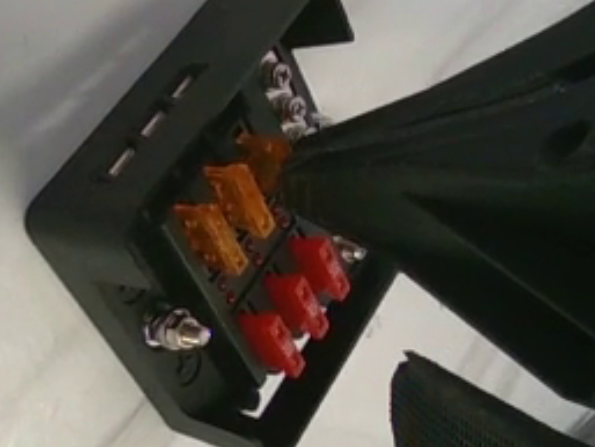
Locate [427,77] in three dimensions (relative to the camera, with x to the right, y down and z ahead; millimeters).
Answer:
(43, -50, 327)

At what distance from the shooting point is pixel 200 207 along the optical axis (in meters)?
0.188

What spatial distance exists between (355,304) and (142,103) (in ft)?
0.238

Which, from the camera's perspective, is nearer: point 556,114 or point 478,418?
point 478,418

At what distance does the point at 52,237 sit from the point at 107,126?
32mm

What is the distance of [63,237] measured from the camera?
0.602 ft

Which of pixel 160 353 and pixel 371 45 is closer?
pixel 160 353

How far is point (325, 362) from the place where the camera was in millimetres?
224

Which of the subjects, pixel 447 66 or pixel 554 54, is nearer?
pixel 554 54

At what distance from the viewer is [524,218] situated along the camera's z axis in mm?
161

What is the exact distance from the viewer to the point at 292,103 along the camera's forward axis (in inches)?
8.41

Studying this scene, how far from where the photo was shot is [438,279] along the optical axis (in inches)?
7.31

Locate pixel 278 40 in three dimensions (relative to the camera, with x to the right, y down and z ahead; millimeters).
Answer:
(-5, -40, 205)

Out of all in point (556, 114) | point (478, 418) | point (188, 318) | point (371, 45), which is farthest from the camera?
point (371, 45)

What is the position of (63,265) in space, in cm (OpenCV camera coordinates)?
(-5.1, 0.9, 19.2)

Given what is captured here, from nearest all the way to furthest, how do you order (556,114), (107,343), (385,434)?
1. (556,114)
2. (107,343)
3. (385,434)

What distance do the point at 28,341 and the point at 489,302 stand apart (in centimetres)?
9.7

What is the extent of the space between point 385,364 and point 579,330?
15.8 centimetres

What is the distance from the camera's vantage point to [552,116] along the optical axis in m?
0.151

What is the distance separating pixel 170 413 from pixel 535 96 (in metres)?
0.114

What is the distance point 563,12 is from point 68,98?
0.926ft

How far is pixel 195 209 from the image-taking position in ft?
0.610

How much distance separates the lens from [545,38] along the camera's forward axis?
165 millimetres
